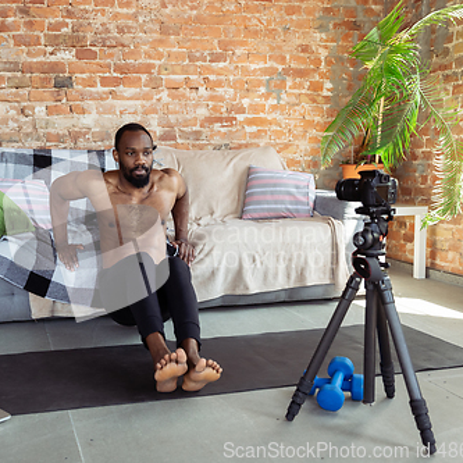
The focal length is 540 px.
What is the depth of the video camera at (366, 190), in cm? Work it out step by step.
Edge pixels: (335, 188), (397, 188)
True size ≈ 17.1 cm
Apparent size = 397 - 335 = 62 px
Depth = focal length · true size / apparent size = 540 · 17.1 / 62 = 148.9 cm
